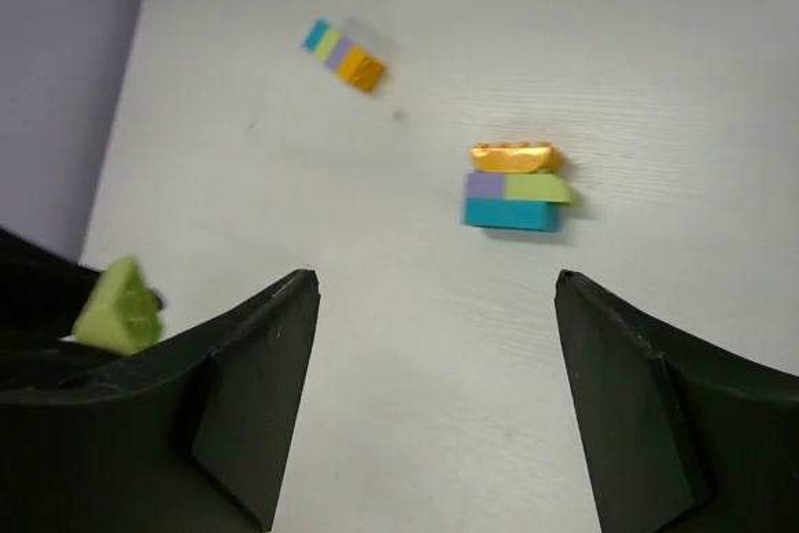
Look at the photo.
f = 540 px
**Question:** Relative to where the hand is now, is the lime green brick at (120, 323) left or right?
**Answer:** Left!

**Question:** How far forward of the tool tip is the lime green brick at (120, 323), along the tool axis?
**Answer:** It's 2.3 centimetres.

